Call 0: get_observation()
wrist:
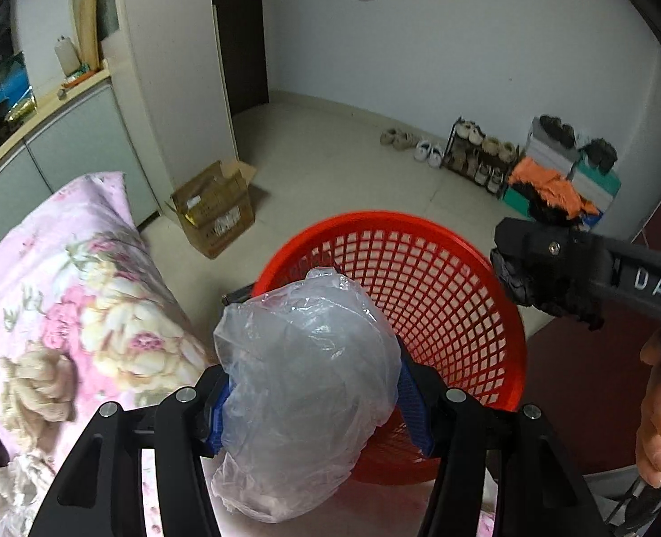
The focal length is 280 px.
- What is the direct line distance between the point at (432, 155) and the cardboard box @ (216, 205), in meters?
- 1.226 m or so.
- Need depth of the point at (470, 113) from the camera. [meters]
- It's 1.330 m away.
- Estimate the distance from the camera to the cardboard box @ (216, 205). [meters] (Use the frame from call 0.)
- Around 0.909 m.
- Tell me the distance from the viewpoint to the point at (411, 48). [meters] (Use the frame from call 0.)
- That's 1.214 m.
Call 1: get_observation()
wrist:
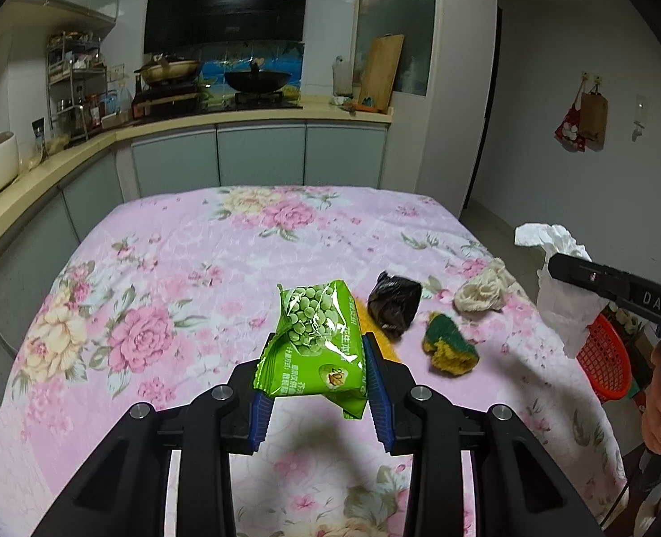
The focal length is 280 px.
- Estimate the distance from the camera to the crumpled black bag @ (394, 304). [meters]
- About 0.238 m.
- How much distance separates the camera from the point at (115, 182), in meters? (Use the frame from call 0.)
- It's roughly 0.299 m from the lens.
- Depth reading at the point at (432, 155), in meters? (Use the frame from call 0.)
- It's roughly 1.456 m from the lens.
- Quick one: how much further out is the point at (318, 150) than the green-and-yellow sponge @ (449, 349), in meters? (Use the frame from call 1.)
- Roughly 0.913 m farther from the camera.
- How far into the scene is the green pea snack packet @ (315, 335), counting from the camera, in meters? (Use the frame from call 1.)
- About 0.103 m.
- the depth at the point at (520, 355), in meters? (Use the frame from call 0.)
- Depth: 0.165 m.
